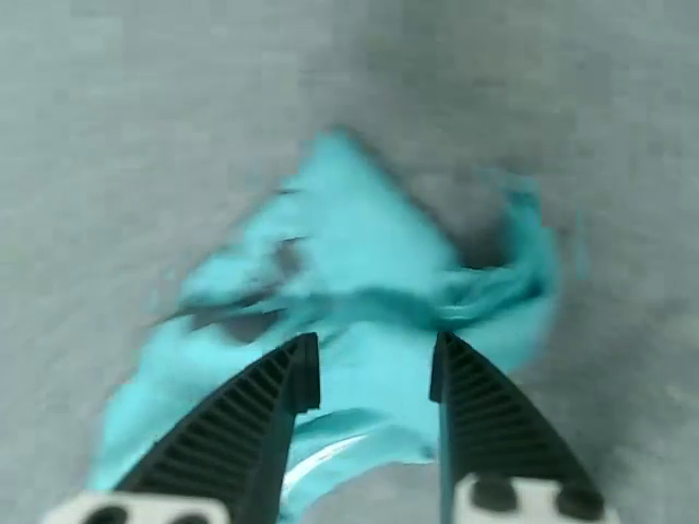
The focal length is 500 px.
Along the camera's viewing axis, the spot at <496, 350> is 22.2 cm out.
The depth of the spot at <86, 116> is 24.1 cm.
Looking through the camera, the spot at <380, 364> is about 22.8 cm away.
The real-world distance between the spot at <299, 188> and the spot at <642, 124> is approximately 15.1 cm.
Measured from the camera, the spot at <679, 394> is 24.7 cm away.
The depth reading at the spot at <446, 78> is 21.5 cm.
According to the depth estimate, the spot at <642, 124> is 21.3 cm from the camera.
